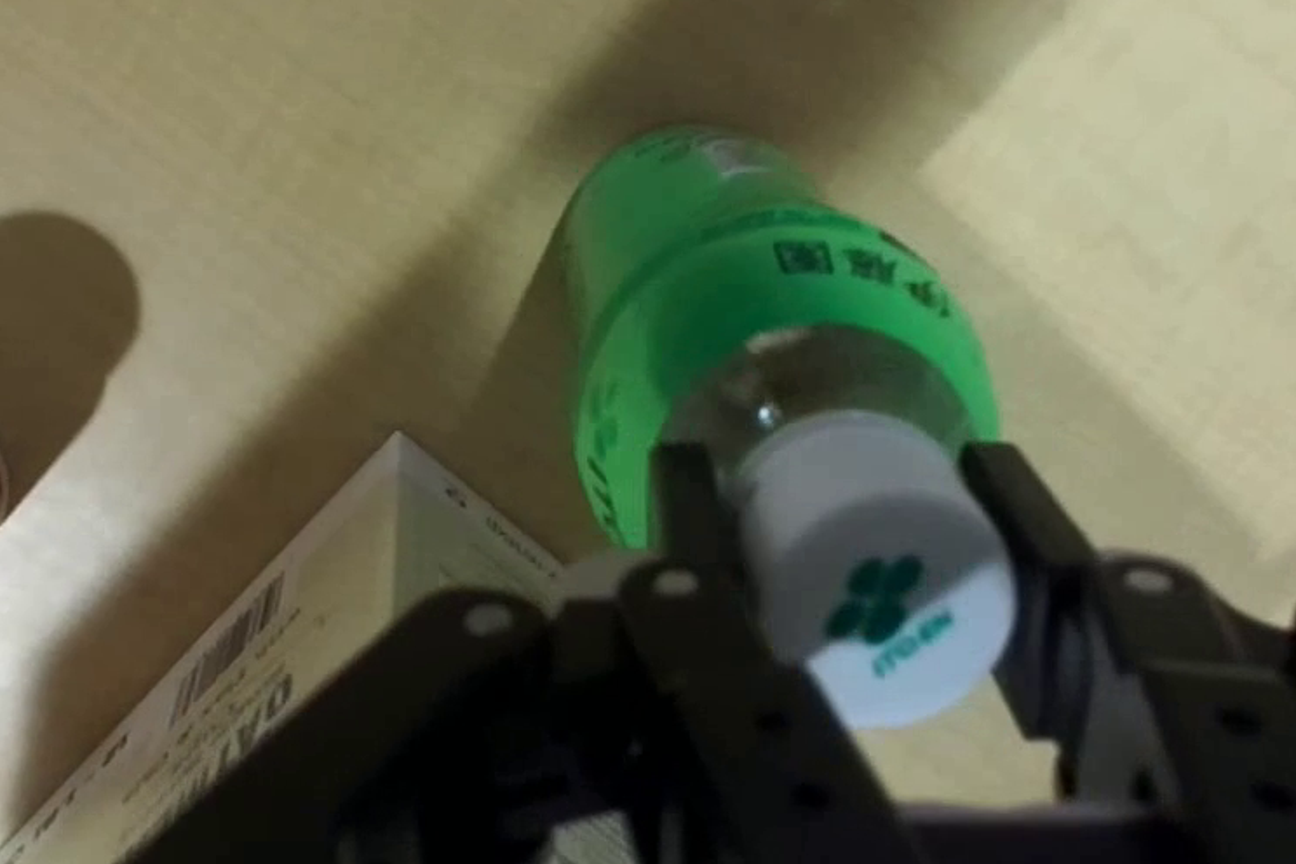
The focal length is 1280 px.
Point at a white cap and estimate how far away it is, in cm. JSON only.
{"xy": [864, 528], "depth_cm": 14.3}
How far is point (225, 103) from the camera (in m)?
0.315
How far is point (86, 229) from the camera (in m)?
0.321
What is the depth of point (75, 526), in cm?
34.5
